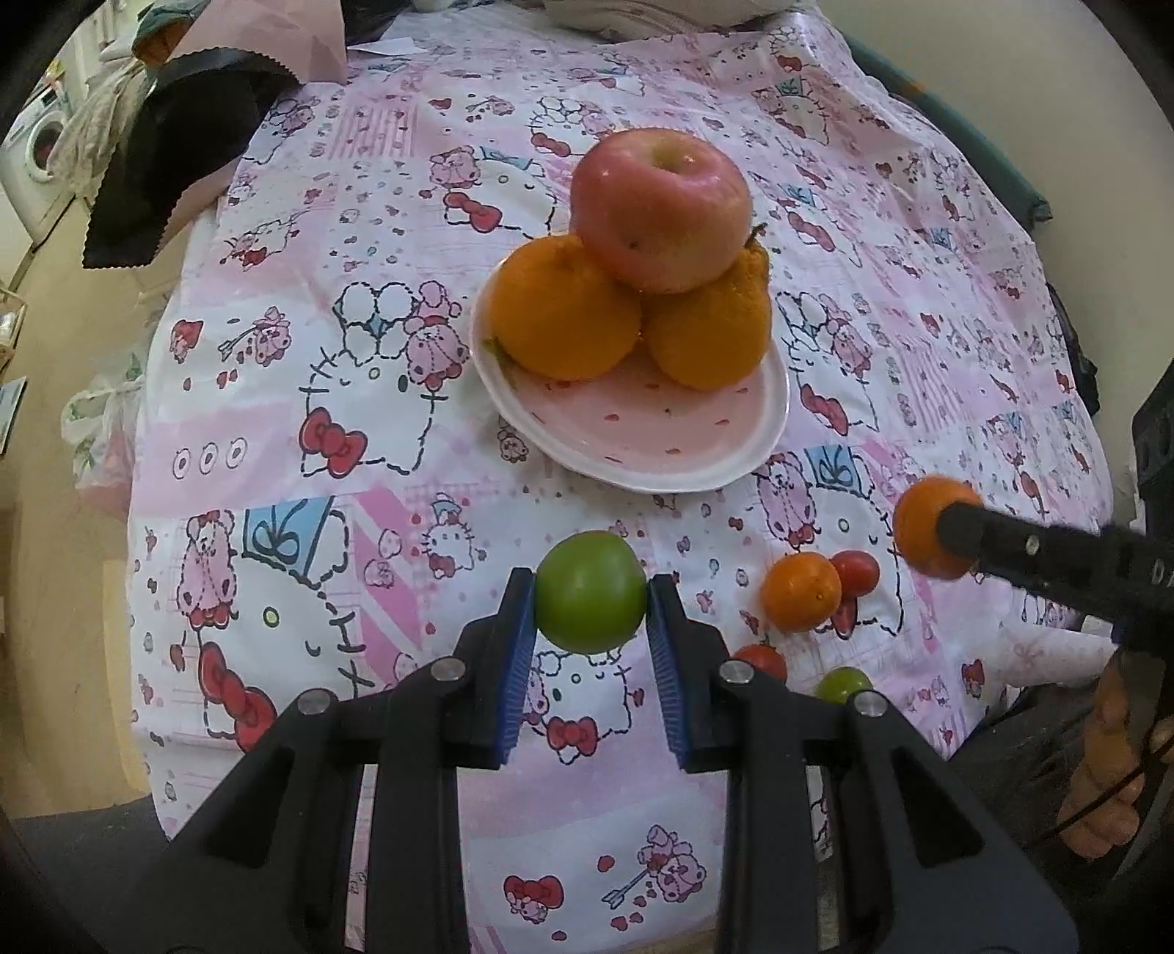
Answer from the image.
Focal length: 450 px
For my lab report, what is the width of the green fruit seen at (588,591)?
[A] 47 millimeters [B] 75 millimeters [C] 29 millimeters
=> [C]
Using depth, how far is the pink cartoon-print tablecloth seen at (412,470) from the plate seen at (734,439)?
[A] 179 millimeters [B] 105 millimeters
=> [A]
How far from the camera would you say the green fruit seen at (588,591) is?
[A] 108 millimeters [B] 186 millimeters
=> [A]
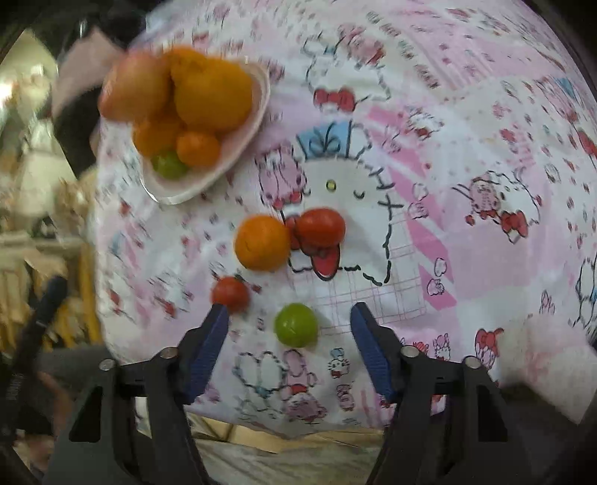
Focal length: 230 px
Using depth, how far is the white plate seen at (239,148) from the green fruit seen at (296,325)?
[A] 69 millimeters [B] 154 millimeters [C] 103 millimeters [D] 230 millimeters
=> [B]
How far from the camera would you say the red tomato seen at (321,228) is?
[A] 330 millimeters [B] 158 millimeters [C] 1445 millimeters [D] 690 millimeters
=> [B]
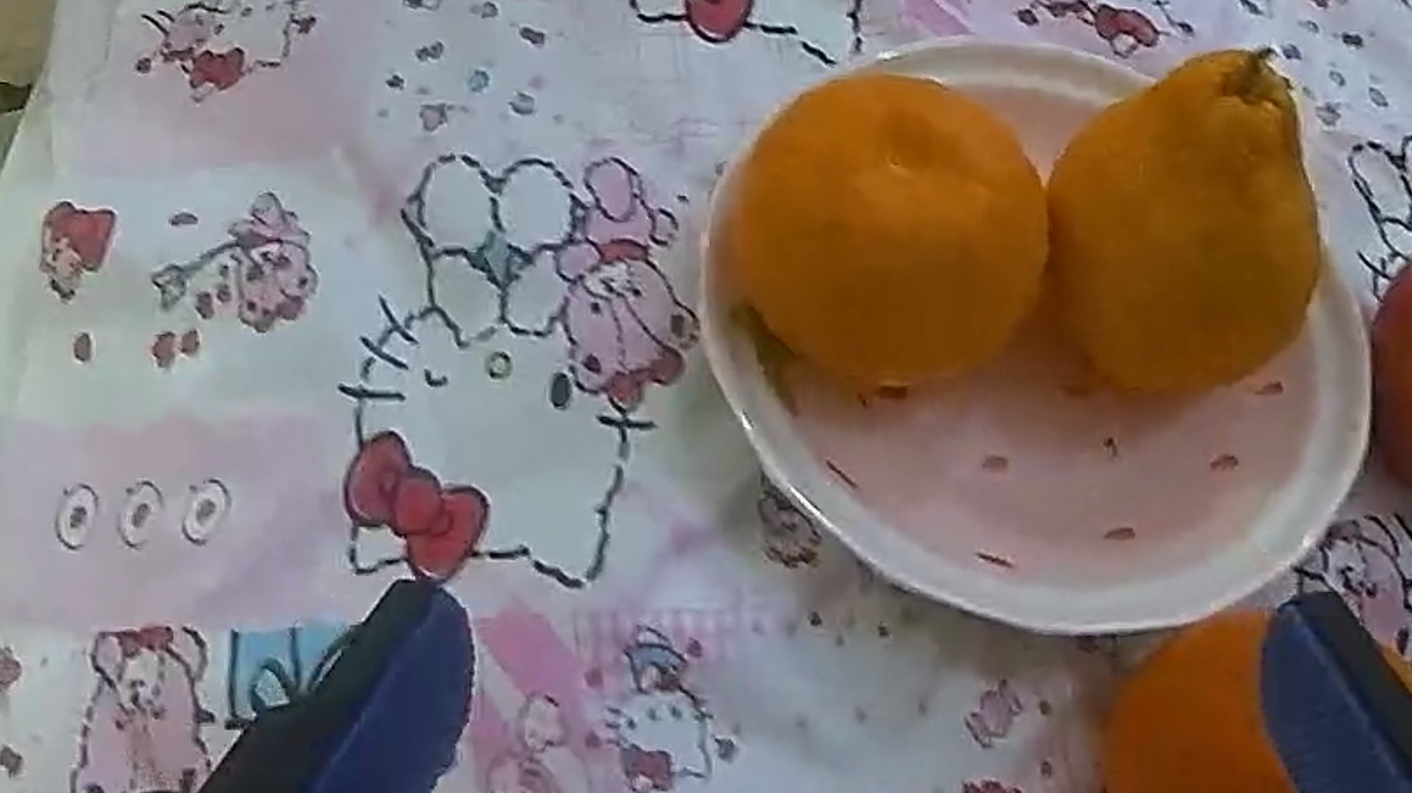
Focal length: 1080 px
How far from the camera would you say the pear-shaped orange citrus seen at (1181,235) is?
[A] 154 millimeters [B] 261 millimeters
=> [B]
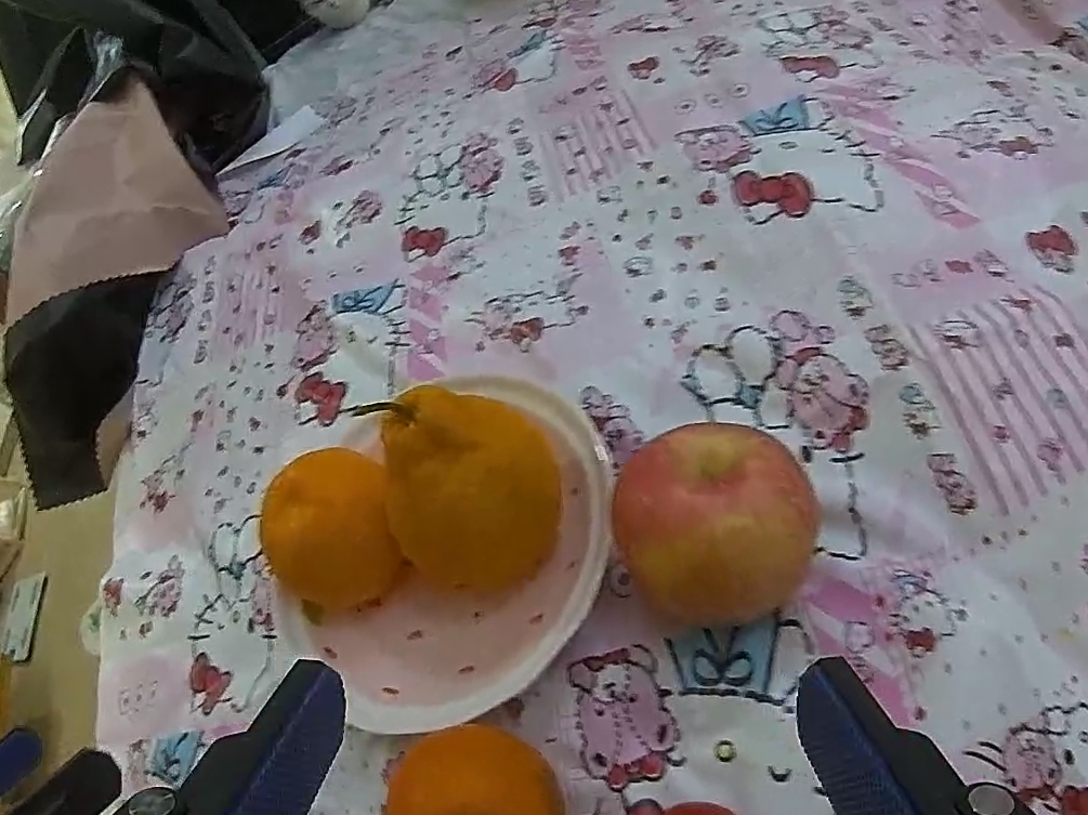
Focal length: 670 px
How far from the camera would you say the pink cartoon-print cloth seen at (977,204) is?
[A] 116 millimeters [B] 295 millimeters [C] 185 millimeters
=> [B]
